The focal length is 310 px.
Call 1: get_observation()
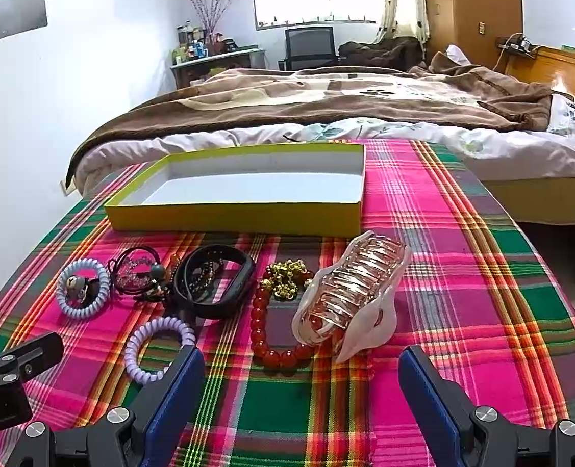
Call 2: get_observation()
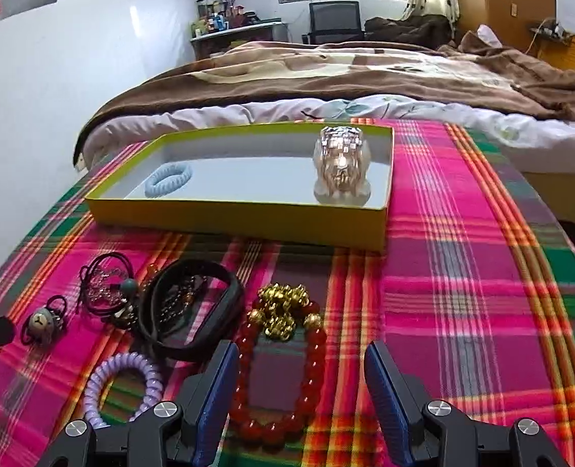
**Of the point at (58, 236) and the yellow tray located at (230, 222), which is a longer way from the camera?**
point at (58, 236)

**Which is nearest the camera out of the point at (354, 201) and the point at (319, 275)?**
point at (319, 275)

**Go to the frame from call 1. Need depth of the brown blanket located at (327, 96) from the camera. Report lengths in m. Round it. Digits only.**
1.05

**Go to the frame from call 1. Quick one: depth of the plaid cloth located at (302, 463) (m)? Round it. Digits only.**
0.12

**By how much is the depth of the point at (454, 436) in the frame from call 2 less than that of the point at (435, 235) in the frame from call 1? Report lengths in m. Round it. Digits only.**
0.20

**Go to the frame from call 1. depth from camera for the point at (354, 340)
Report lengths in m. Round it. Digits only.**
0.14

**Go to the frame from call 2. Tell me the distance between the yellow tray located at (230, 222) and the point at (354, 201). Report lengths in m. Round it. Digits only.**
0.09

